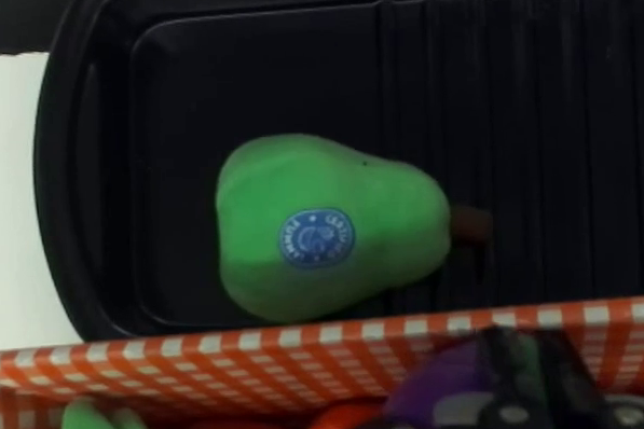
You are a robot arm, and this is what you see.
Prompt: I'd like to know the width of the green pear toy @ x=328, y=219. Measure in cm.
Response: Best guess: 4.9cm.

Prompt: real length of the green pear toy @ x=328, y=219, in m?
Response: I'd guess 0.095m.

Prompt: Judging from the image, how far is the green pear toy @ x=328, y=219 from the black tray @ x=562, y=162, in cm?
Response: Around 10.0cm, point to point.

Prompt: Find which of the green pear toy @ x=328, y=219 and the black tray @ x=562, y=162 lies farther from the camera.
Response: The black tray is more distant.

